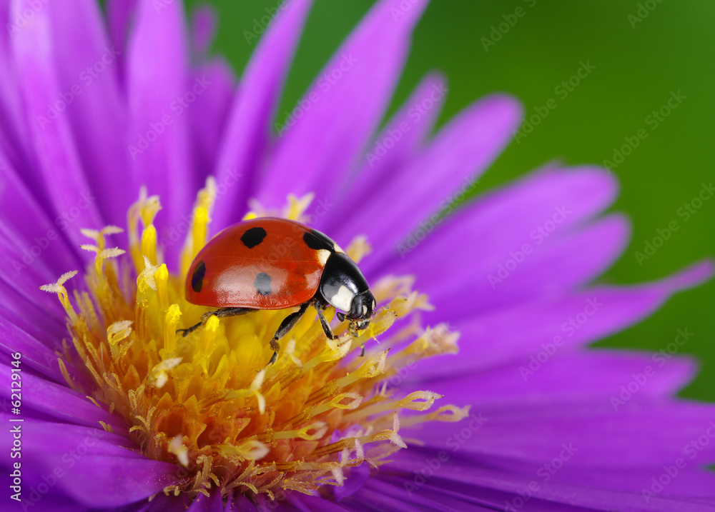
Depth estimate for the spot at pixel (x=513, y=226), please. Use a full sentence. The spot at pixel (x=513, y=226) is at a depth of 1.7 in.
Depth estimate for the spot at pixel (x=638, y=135), please. Use a full sentence. Relative to the camera, the spot at pixel (x=638, y=135) sits at a depth of 2.0 in.
Camera-to-purple petal @ (x=566, y=378) range? Use a full sentence. The purple petal @ (x=566, y=378) is at a depth of 1.6 in.
Work out how far the spot at pixel (x=644, y=193) is from the camera's viewpoint. Use a full sentence. The z-distance from the camera to the spot at pixel (x=644, y=193) is 2.0 in.
Tell me how far into the scene the spot at pixel (x=416, y=143) sits, measured from the camera. Use a full sentence. In this image, the depth of the spot at pixel (x=416, y=143) is roughly 1.8 in.
Give me the direct distance from the spot at pixel (x=638, y=135) to the purple petal @ (x=566, y=378). Use a full sentence. distance from the spot at pixel (x=638, y=135) to the purple petal @ (x=566, y=378) is roughly 0.6 in
